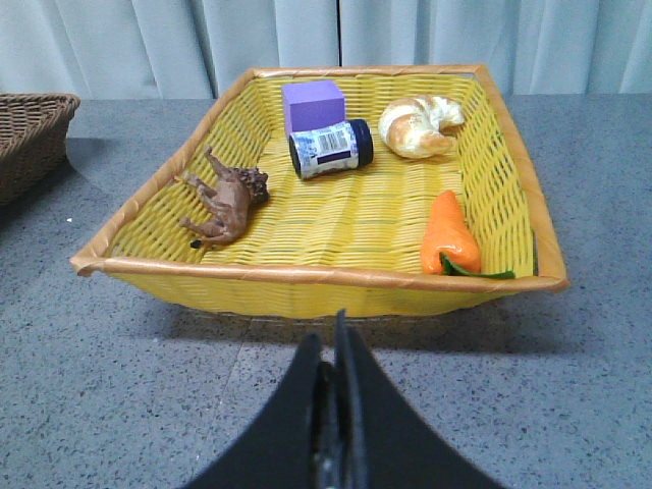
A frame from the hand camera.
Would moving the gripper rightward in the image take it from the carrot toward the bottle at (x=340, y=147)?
no

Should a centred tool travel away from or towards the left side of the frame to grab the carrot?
away from

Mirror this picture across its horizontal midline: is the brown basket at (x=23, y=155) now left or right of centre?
left

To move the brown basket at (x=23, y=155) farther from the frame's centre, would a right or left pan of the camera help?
right

